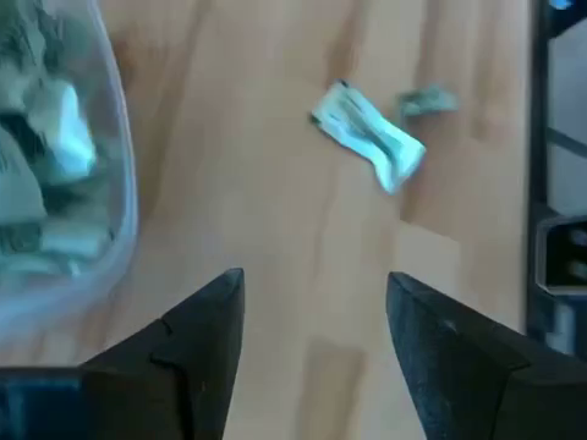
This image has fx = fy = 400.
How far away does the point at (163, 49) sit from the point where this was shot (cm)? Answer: 19 cm.
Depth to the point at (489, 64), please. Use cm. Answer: 28 cm.
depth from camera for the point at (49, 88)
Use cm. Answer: 11 cm.
